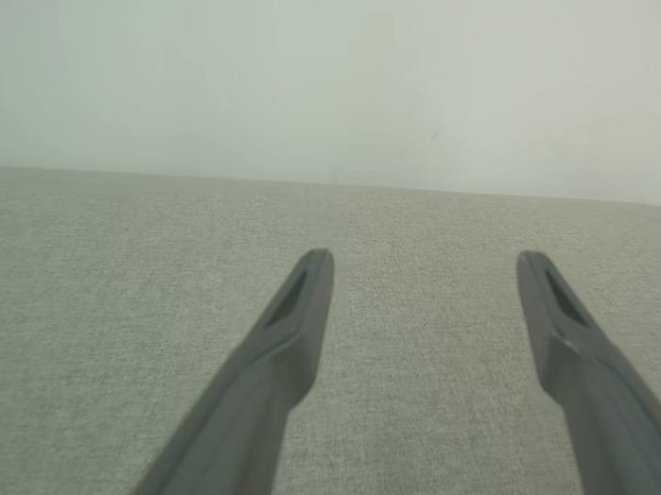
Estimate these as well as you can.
Given the wall at <408, 34> and the surface at <172, 322>, the farther one from the lens is the wall at <408, 34>.
The camera sees the surface at <86, 222> at a depth of 29.7 cm.
Seen from the camera, the surface at <239, 394> lies at a depth of 7.4 cm.
Of the surface at <43, 16> and the surface at <137, 213>, the lower depth value goes to the surface at <137, 213>.
